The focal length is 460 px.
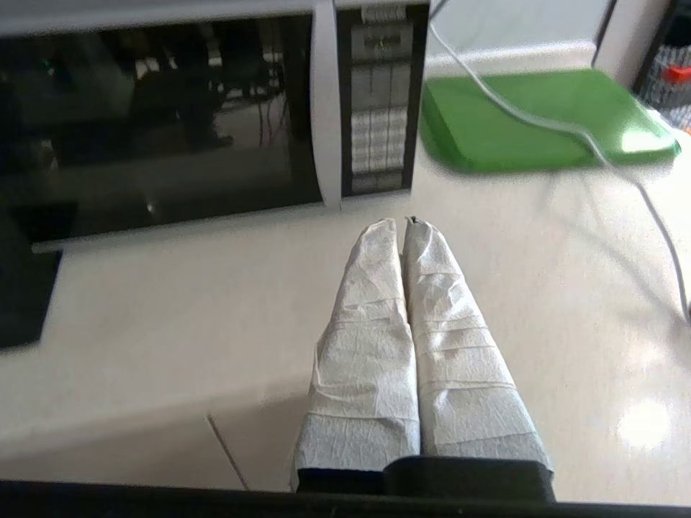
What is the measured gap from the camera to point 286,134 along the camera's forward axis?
0.532 m

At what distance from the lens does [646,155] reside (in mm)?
698

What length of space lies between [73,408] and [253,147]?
0.327m

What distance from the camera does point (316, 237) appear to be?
0.571m

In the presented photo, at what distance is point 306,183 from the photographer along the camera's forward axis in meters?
0.587

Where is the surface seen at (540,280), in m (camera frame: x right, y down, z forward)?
(0.237, 0.027, 0.560)

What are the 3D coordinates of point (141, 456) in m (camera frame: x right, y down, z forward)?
(-0.193, 0.187, 0.438)

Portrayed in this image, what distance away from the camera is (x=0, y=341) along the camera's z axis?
0.505 metres

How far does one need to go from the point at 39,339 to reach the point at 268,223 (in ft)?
0.926

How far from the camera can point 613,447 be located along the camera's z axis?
43.2cm

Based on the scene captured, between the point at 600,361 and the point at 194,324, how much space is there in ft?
1.436

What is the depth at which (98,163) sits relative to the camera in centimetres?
51.7

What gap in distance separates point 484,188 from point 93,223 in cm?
52.3

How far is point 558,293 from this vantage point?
0.548 m

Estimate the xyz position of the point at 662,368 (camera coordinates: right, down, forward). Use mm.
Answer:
(333, 116, 478)

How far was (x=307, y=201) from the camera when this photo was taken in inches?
23.97

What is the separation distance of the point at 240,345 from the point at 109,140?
0.261 m

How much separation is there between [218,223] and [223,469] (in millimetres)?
299

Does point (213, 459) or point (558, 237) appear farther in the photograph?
point (558, 237)

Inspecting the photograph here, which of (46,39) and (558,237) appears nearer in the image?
(46,39)
